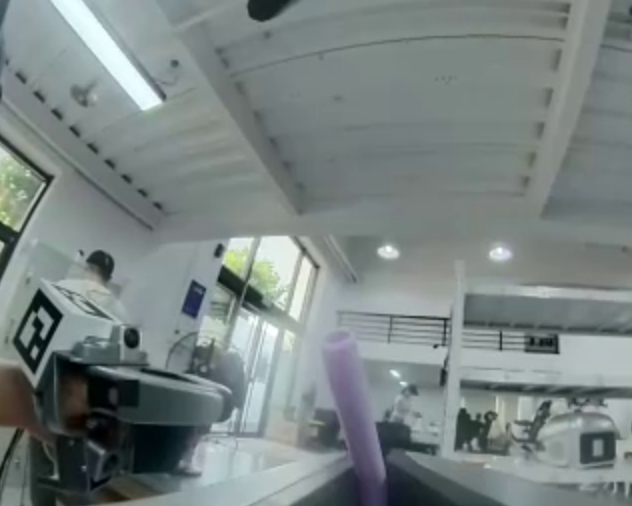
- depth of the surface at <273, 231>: 2.88 m
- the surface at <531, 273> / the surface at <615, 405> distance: 3.12 m
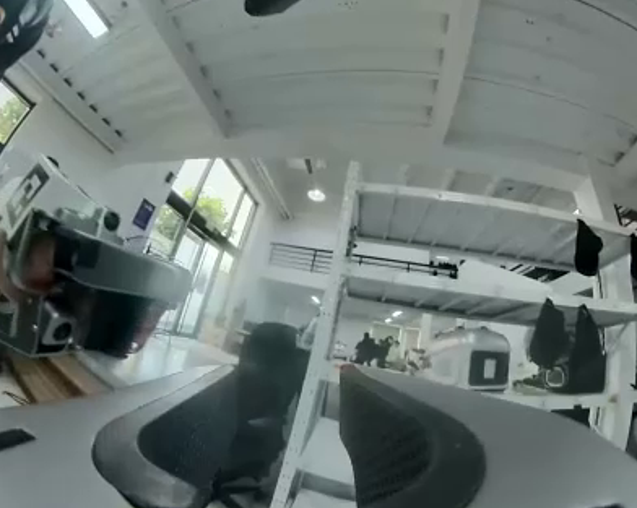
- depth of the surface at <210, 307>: 5.71 m
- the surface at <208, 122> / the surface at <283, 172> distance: 4.36 m
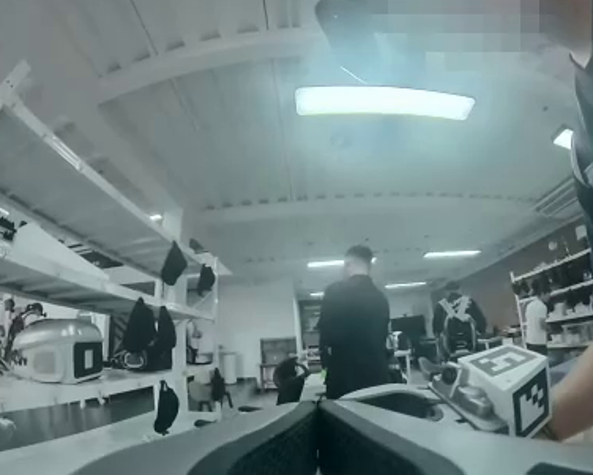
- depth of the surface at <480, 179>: 2.62 m
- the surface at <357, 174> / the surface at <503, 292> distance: 4.31 m
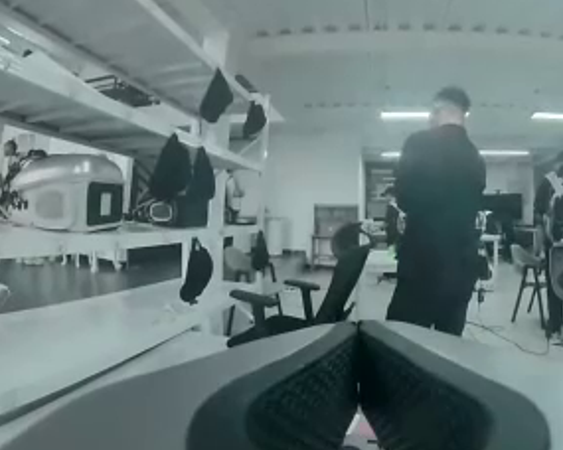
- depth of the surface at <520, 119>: 3.65 m
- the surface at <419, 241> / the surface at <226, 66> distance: 2.15 m
